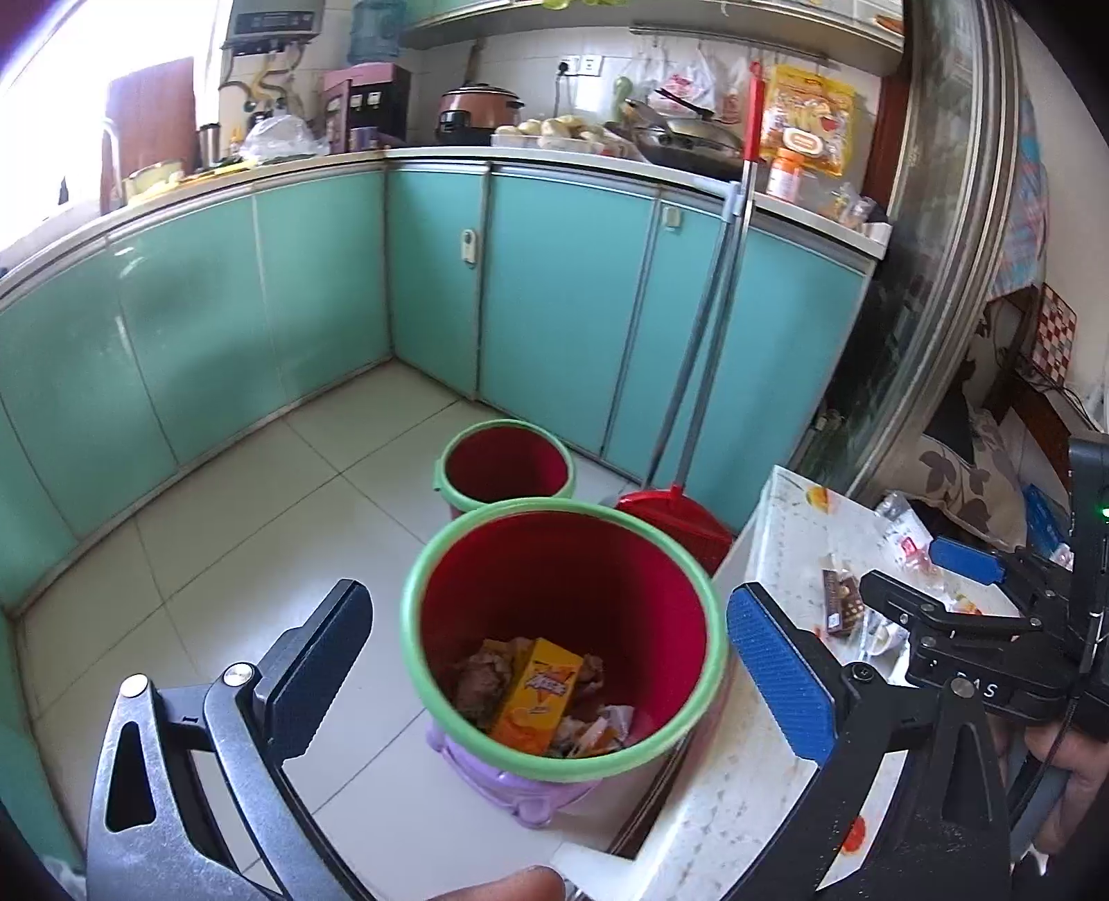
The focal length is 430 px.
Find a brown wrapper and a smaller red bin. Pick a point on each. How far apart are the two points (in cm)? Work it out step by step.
Brown wrapper: pixel (841, 602), depth ≈ 32.8 cm
Smaller red bin: pixel (505, 470), depth ≈ 89.1 cm
Gap in the image plane ≈ 39.4 cm
Depth gap = 89.1 - 32.8 = 56.3 cm
Distance = sqrt(gap in the image plane^2 + depth gap^2) = sqrt(39.4^2 + 56.3^2) = 68.7 cm
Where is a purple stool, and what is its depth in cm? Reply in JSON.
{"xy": [527, 790], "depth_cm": 37.8}
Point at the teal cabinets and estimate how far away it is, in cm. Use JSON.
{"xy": [556, 311], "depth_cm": 96.0}
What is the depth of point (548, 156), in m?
0.73
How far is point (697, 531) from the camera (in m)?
0.83
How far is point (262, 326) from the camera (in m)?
0.95
